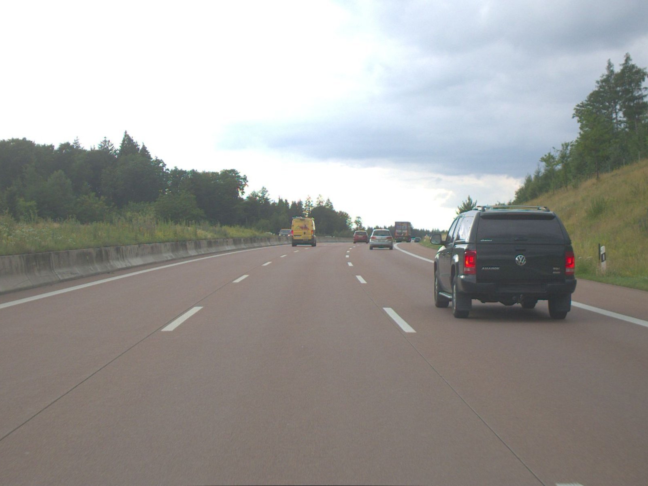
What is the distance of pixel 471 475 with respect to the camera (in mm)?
8545

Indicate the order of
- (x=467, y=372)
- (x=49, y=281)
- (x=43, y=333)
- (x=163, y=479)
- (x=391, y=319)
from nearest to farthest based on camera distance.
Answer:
(x=163, y=479), (x=467, y=372), (x=43, y=333), (x=391, y=319), (x=49, y=281)

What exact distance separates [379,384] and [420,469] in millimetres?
4640

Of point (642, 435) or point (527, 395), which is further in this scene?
point (527, 395)

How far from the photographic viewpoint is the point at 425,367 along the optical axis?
14.9 metres

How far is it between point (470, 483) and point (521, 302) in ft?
42.9

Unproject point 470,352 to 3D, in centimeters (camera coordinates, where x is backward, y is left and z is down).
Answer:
(-1683, -178, 131)

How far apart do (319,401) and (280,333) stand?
7.46m

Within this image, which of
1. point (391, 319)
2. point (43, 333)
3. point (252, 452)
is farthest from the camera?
point (391, 319)

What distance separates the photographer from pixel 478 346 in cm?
1757

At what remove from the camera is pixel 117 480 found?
832cm

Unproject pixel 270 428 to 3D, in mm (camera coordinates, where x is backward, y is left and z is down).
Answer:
(-10378, 402, 1375)

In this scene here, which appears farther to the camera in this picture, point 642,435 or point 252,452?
point 642,435

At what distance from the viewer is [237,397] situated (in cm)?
1214

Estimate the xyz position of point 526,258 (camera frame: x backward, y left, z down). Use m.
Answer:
(-20.71, -3.01, 0.23)

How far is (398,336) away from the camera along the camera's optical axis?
19066mm

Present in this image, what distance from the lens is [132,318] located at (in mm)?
22353

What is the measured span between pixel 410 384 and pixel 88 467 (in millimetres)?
5261

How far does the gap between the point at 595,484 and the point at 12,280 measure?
77.4 feet

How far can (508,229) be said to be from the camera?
2066cm

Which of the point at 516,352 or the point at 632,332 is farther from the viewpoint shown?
the point at 632,332

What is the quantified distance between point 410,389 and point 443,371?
1599 mm

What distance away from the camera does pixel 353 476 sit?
839cm
